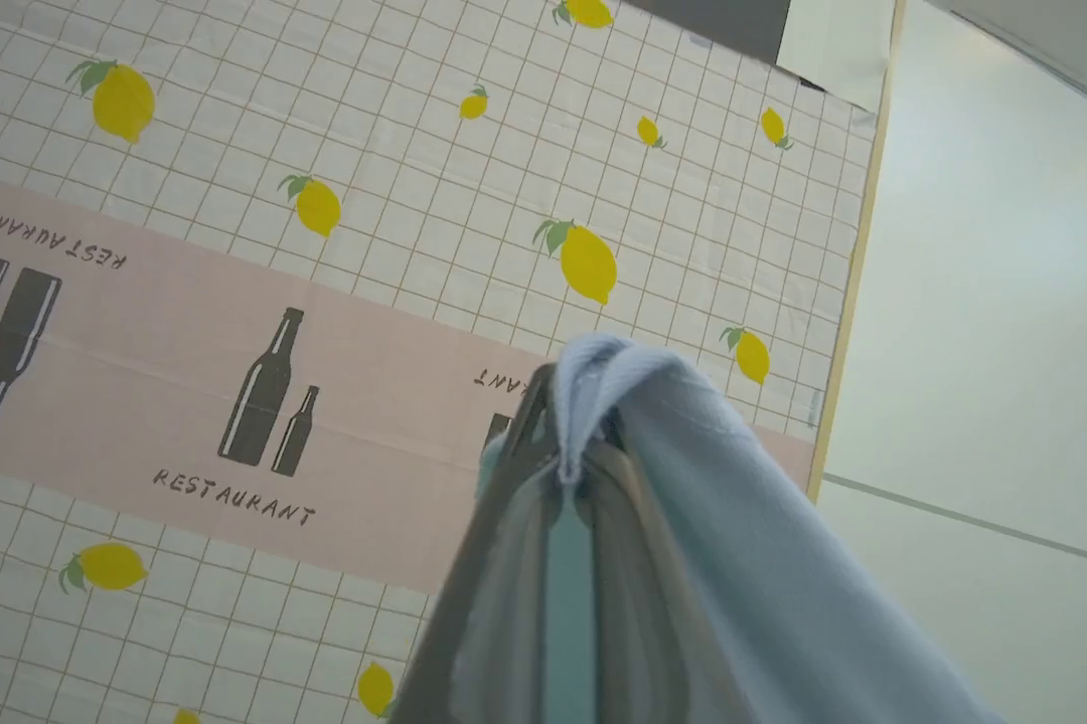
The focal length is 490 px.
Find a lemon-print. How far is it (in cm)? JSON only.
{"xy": [123, 97], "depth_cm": 59.2}
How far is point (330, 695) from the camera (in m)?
0.543
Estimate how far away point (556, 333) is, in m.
0.643
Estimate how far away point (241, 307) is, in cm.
58.6
